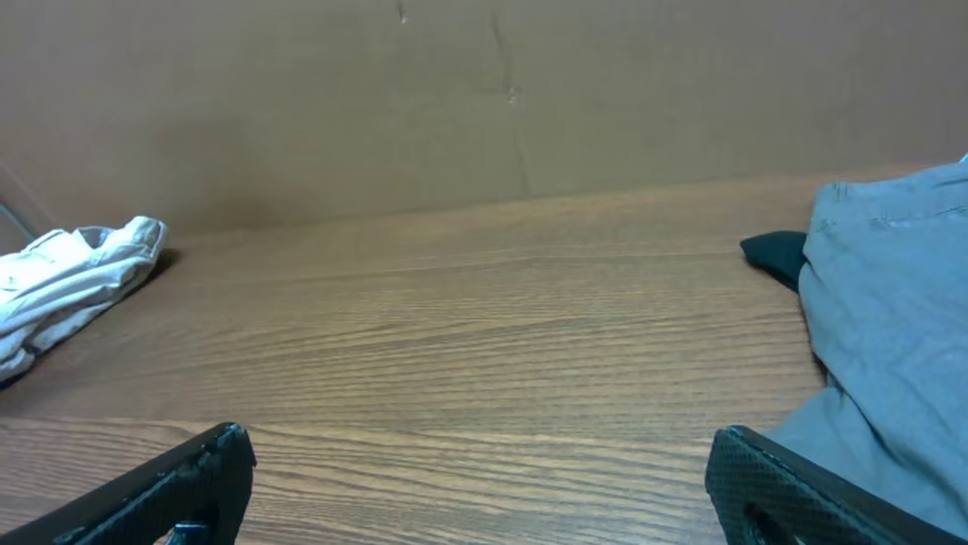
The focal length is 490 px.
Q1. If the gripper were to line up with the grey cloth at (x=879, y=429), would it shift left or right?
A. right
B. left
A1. A

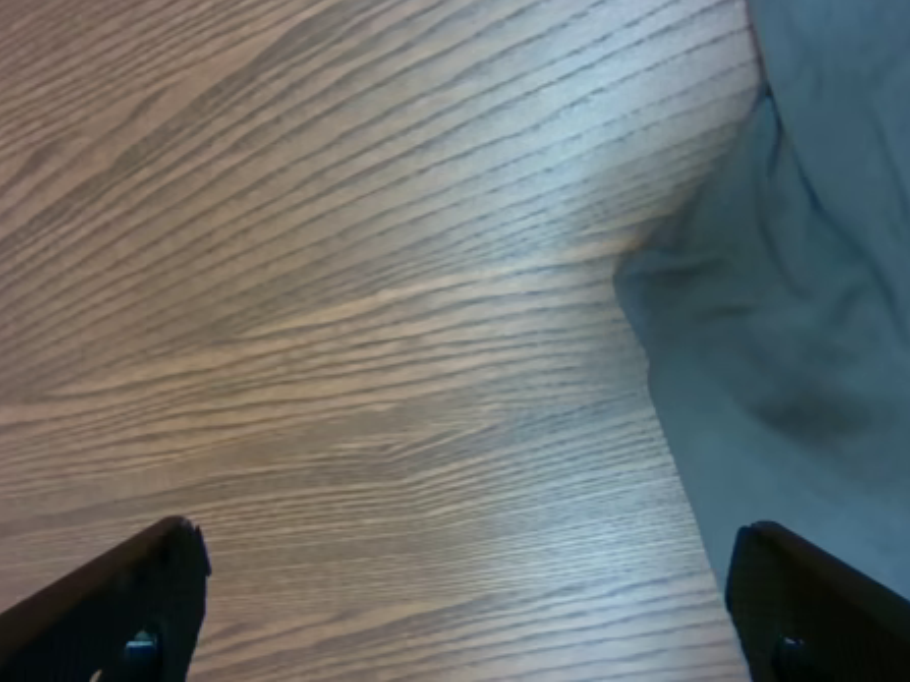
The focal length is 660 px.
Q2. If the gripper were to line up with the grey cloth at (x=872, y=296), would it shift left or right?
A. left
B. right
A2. B

